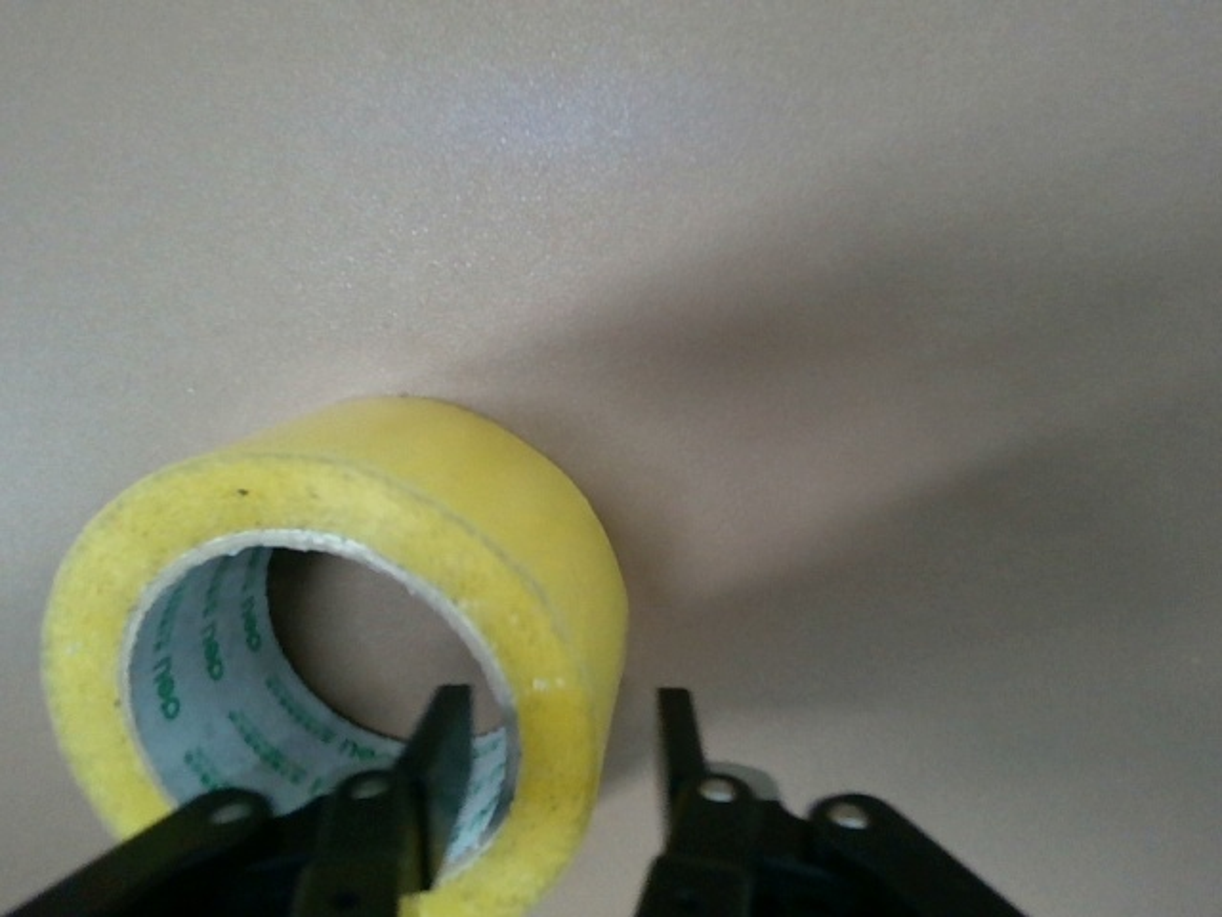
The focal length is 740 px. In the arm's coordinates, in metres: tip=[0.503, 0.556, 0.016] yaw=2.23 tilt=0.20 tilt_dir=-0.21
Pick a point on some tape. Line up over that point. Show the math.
Tape: at (176, 696)
Spot straight below the gripper: (567, 730)
Gap right in the image ≈ -0.081 m
Gap up in the image ≈ 0.011 m
Image right, in the arm's axes = (cos(yaw), sin(yaw)) = (cos(2.23), sin(2.23)) = (-0.612, 0.790)
Image up, in the arm's axes = (-sin(yaw), cos(yaw)) = (-0.790, -0.612)
Move = gap right × image right + gap up × image up = -0.081 × (-0.612, 0.790) + 0.011 × (-0.790, -0.612) = (0.041, -0.071) m
Target = tip + move = (0.503, 0.556) + (0.041, -0.071) = (0.544, 0.485) m
Length of the move = √(0.041² + (-0.071)²) = 0.082 m
Lined up already (within 0.02 m)? 0.082 ≥ 0.02, so no
